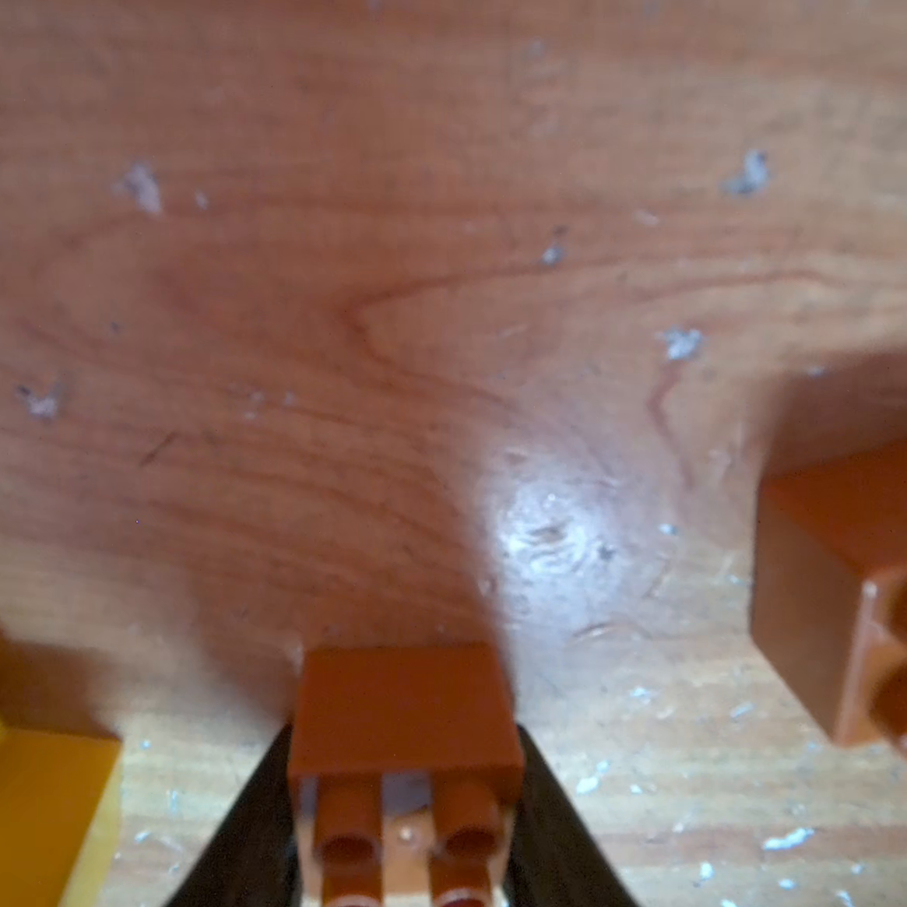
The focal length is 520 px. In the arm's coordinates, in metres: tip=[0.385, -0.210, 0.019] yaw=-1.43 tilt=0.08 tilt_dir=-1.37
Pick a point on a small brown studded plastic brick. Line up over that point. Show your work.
Small brown studded plastic brick: at (402, 702)
Going straight down, the gripper lands at: (392, 747)
Offset right in the picture: about 0.001 m
Offset up in the picture: about 0.021 m
Picture right, in the arm's axes = (cos(yaw), sin(yaw)) = (cos(-1.43), sin(-1.43)) = (0.140, -0.990)
Picture up, in the arm's axes = (-sin(yaw), cos(yaw)) = (0.990, 0.140)
Move = offset right * picture right + offset up * picture up = 0.001 * (0.140, -0.990) + 0.021 * (0.990, 0.140) = (0.021, 0.002) m
Target = tip + move = (0.385, -0.210) + (0.021, 0.002) = (0.406, -0.208) m
Distance to move = sqrt(0.021^2 + 0.002^2) = 0.021 m
Lined up to begin with (within 0.02 m)? 0.021 >= 0.02, so no
